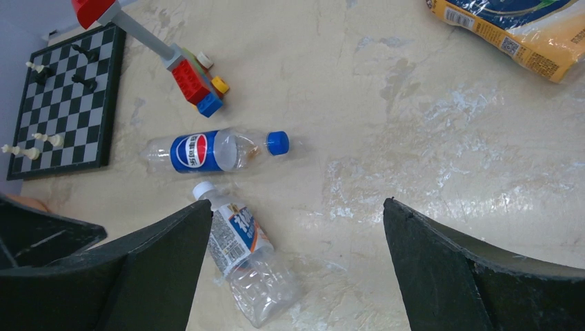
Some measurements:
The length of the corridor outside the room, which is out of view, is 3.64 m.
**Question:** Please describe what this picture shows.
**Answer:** The picture shows two plastic bottles lying on their sides near a checkered game board with pieces, some colourful blocks and an orange and blue package, with black gripper fingers in the foreground.

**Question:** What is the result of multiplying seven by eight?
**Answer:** Fifty-six

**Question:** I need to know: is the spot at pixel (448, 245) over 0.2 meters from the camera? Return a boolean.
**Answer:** False

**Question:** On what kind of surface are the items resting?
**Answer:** They are resting on a pale, flat surface with visible marks.

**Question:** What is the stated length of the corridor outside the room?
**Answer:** 3.64 m

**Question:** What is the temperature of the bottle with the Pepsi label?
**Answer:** The temperature of the bottle cannot be determined from the photo.

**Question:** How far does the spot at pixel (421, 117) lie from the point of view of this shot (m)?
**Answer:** The depth of the spot at pixel (421, 117) is 0.355 meters.

